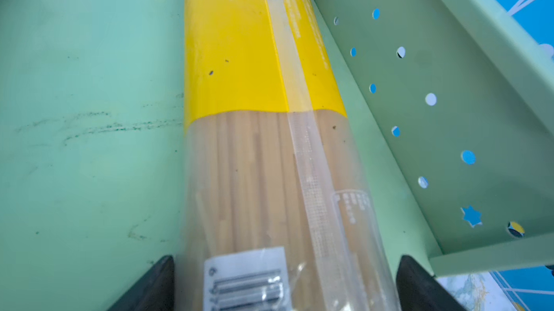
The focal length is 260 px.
**Question:** What is the Euclidean distance from the gripper fingertips to the yellow-topped package at <287, 296>?
**Answer:** The gap between the jaw tips and the yellow-topped package at <287, 296> is about 19 millimetres.

